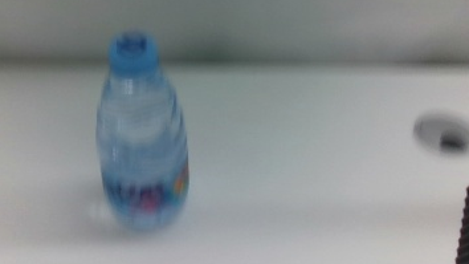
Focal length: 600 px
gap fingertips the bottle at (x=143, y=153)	28 centimeters
